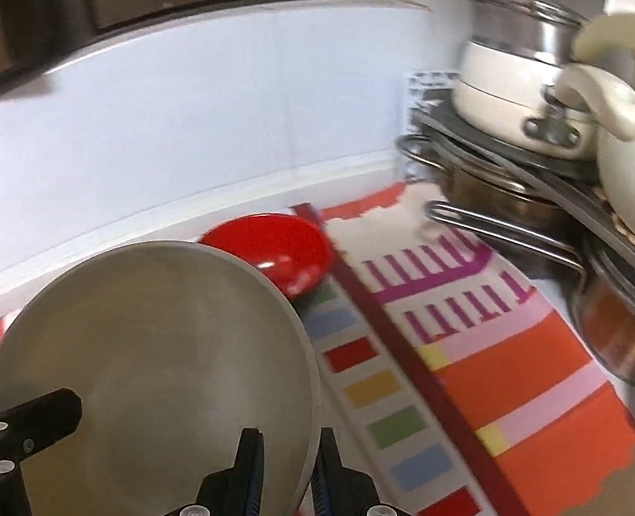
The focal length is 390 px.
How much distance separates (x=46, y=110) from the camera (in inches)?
11.45

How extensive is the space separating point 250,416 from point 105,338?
7.1 cm

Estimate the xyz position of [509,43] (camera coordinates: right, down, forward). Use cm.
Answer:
(17.7, -20.6, 29.4)

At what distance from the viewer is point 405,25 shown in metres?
0.39

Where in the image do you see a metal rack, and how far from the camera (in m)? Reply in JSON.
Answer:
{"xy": [567, 194], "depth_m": 0.269}

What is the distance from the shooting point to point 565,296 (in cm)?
35.5

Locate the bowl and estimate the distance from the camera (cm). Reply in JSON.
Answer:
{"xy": [165, 373], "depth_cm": 15.3}

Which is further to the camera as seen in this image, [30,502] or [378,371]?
[378,371]

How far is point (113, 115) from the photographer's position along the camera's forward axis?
32.9 centimetres

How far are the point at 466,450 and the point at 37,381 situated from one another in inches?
10.42

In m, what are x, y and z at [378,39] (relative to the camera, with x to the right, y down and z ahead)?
(0.071, -0.248, 0.392)

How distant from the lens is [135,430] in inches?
5.65

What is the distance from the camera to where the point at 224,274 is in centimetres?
13.9

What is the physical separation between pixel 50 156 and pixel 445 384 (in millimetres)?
417

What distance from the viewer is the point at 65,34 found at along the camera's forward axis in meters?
0.30

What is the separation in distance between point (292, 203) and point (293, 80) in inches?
5.58

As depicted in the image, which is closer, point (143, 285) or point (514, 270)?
point (143, 285)

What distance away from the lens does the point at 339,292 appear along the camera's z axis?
36.7cm

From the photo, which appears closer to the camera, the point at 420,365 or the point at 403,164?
the point at 420,365
